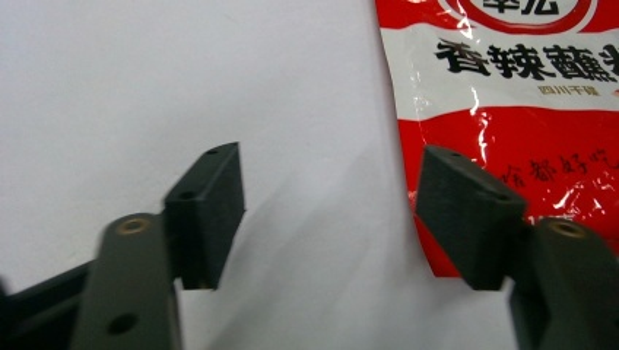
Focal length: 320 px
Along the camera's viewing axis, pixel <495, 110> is 142 mm out.
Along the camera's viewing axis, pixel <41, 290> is 63 mm out.
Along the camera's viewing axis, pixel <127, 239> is 68 mm out.
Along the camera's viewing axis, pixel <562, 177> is 129 mm out.
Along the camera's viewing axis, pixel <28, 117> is 144 mm out.
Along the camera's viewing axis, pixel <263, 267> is 118 mm out.
